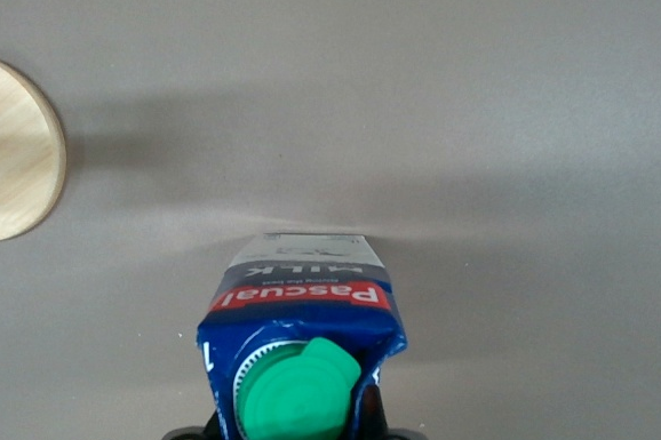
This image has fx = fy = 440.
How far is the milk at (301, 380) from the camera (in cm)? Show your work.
Physical size ~ 4.5 cm
Edge pixels: (209, 380), (376, 380)
Size in the image = 376 - 209 = 167 px
Distance = focal length * physical size / size in the image = 440 * 4.5 / 167 = 11.9 cm
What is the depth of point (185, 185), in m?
0.307
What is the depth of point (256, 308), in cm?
12.3
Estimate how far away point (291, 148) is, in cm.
30.4
